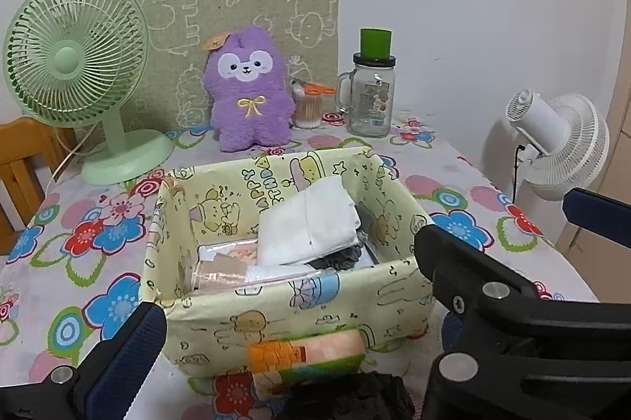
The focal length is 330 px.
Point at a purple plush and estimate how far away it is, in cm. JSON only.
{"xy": [249, 90], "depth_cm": 49.3}
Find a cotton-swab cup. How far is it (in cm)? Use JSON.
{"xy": [308, 104], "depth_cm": 56.7}
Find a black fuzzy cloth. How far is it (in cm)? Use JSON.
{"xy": [337, 418], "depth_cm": 16.4}
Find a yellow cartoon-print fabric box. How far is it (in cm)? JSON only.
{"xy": [300, 319], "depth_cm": 19.0}
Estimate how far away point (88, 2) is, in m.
0.281
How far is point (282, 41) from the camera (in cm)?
56.9
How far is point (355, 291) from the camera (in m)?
0.186
